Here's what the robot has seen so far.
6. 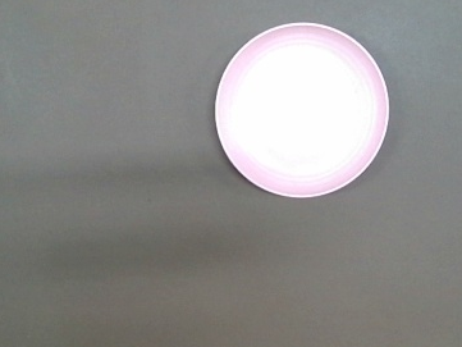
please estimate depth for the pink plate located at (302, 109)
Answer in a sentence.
The distance from the camera to the pink plate located at (302, 109) comes out to 57.5 centimetres.
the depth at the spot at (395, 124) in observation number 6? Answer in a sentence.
The photo places the spot at (395, 124) in observation number 6 at a depth of 57.6 centimetres.
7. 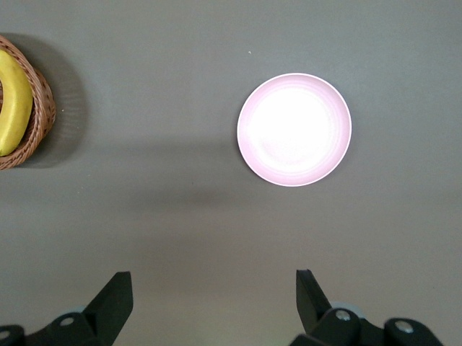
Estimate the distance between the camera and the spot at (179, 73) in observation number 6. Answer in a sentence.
The distance from the camera to the spot at (179, 73) in observation number 6 is 58.9 centimetres.
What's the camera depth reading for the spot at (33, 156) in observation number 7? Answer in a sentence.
Along the camera's viewing axis, the spot at (33, 156) in observation number 7 is 56.6 centimetres out.
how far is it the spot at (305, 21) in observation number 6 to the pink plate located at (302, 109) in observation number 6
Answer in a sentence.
A straight line from the spot at (305, 21) in observation number 6 to the pink plate located at (302, 109) in observation number 6 would be 10.1 centimetres long.
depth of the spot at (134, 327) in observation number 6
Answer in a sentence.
The photo places the spot at (134, 327) in observation number 6 at a depth of 64.3 centimetres.
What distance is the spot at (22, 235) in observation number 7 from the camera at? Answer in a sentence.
The spot at (22, 235) in observation number 7 lies at roughly 60.7 centimetres from the camera.
